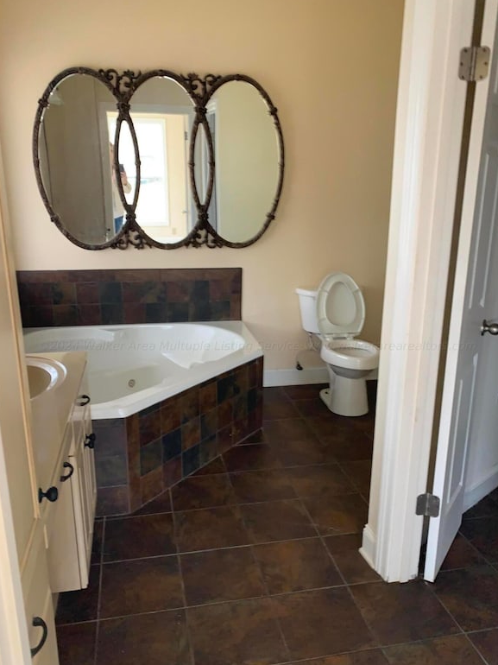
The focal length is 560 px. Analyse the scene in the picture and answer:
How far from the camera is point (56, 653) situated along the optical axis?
1258 mm

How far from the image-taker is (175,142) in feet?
11.8

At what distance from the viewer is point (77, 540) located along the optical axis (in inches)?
72.6

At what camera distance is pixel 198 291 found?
151 inches

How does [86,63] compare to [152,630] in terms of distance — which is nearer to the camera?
[152,630]

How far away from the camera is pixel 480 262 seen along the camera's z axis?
1.94 metres

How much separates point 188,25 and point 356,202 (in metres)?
1.55

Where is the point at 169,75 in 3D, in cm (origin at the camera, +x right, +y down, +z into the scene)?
(-49, -158, 346)

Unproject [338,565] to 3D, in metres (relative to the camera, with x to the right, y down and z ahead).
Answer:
(0.35, 0.92, 2.17)

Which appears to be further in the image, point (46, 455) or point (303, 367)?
point (303, 367)

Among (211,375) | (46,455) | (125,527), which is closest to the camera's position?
(46,455)

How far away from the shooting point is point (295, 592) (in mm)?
2022

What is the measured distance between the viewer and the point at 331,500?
2620 mm

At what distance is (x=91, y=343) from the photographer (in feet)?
12.1

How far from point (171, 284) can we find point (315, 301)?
0.99 meters

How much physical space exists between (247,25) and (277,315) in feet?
6.14

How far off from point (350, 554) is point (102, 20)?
3221 millimetres

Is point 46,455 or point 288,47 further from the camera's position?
point 288,47

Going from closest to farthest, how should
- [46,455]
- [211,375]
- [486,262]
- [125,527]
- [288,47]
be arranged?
[46,455] → [486,262] → [125,527] → [211,375] → [288,47]

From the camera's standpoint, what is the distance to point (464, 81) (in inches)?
66.0

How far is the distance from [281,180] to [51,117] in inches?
58.2

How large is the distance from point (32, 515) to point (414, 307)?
1.30 metres

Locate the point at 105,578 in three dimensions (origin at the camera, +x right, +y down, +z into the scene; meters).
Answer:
(-0.54, 0.93, 2.09)
